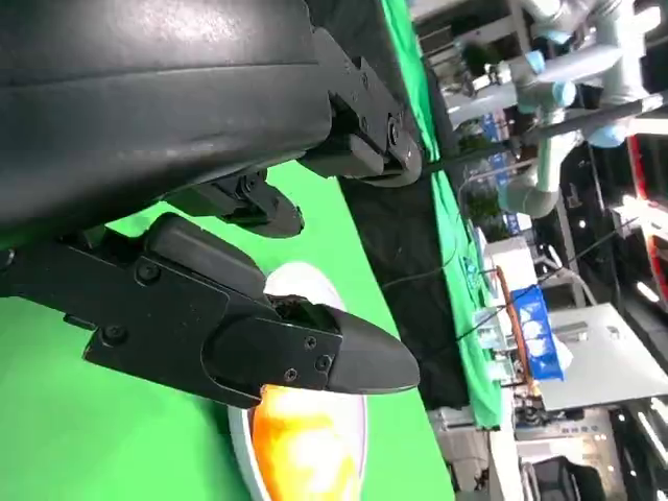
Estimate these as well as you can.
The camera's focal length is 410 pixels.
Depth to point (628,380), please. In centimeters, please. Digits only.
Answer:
121.3
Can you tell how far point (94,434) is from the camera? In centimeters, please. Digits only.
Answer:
16.9
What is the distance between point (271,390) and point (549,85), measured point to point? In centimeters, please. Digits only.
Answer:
142.8
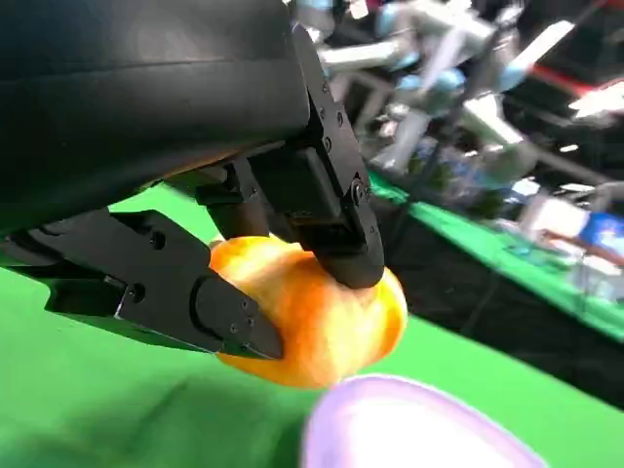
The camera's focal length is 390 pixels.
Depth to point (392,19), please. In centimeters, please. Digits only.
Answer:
159.9
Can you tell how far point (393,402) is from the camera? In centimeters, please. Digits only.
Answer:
27.4
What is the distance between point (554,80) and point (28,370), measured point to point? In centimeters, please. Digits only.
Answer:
624.5
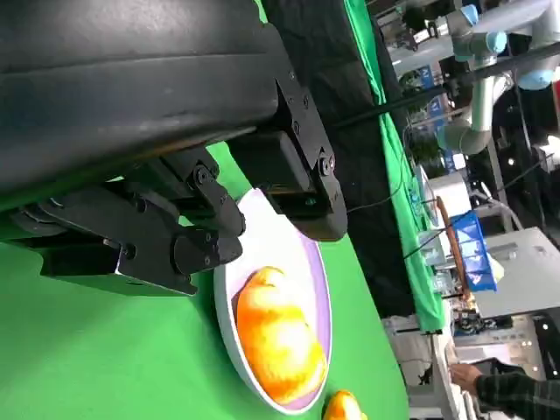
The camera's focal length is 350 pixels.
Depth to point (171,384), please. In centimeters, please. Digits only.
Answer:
19.4
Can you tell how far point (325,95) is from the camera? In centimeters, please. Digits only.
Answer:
86.8
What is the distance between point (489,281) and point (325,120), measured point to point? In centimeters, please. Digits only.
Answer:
65.8
